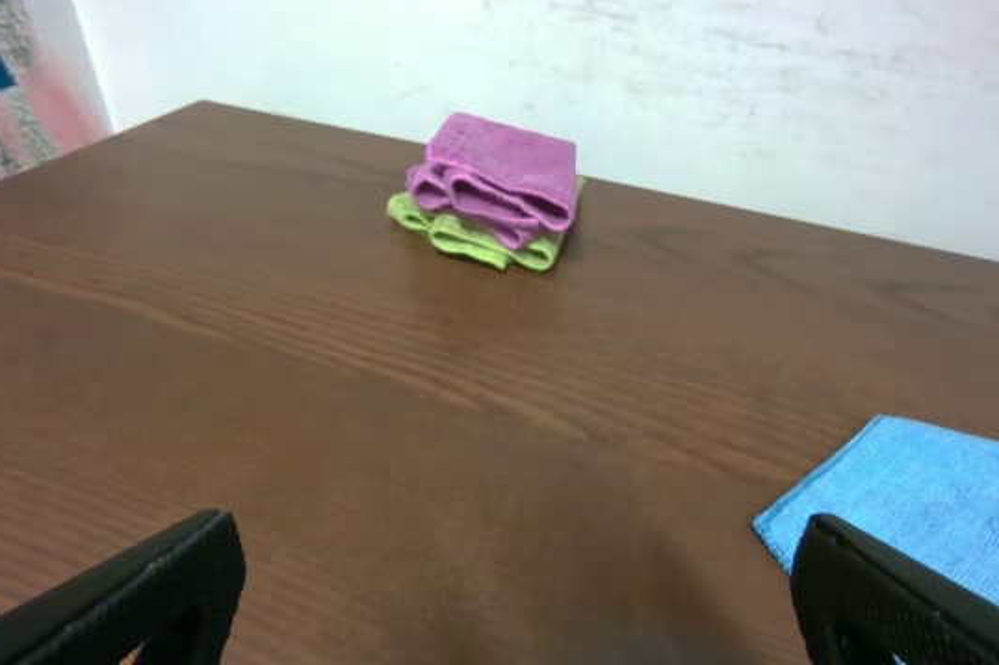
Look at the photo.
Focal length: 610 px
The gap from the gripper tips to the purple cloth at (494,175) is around 35.7cm.
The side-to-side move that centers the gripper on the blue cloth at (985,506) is 24.7cm right.
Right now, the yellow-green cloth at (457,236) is 36.4cm from the gripper tips.
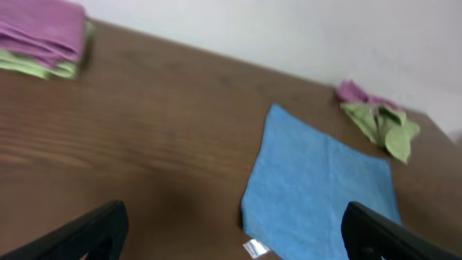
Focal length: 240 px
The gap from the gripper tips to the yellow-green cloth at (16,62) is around 38.8cm.
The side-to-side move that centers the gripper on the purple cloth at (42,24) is 26.0cm left.
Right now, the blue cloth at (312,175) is 37.1cm from the gripper tips.
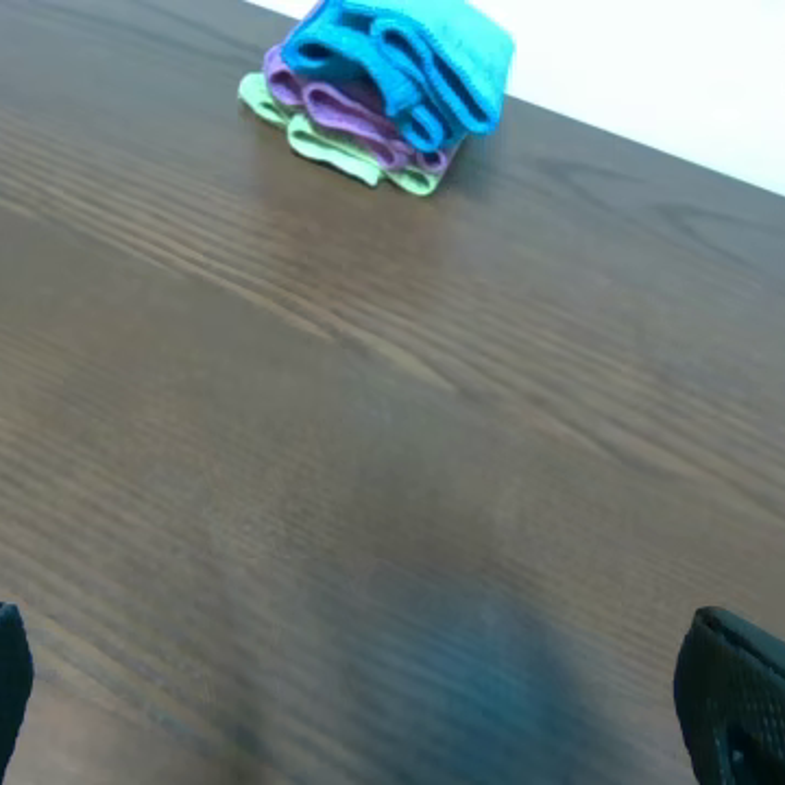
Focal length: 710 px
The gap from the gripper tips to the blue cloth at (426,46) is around 33.3cm.
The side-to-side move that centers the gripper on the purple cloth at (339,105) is 0.5cm left.
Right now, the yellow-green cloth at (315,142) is 37.7cm from the gripper tips.
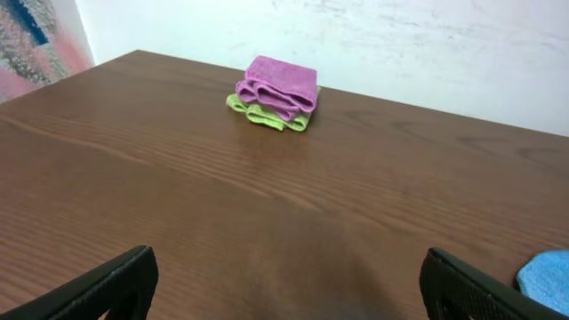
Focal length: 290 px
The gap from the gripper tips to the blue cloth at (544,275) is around 33.1cm.
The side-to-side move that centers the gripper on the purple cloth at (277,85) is 1.3cm left.
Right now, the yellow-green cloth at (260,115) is 36.3cm from the gripper tips.
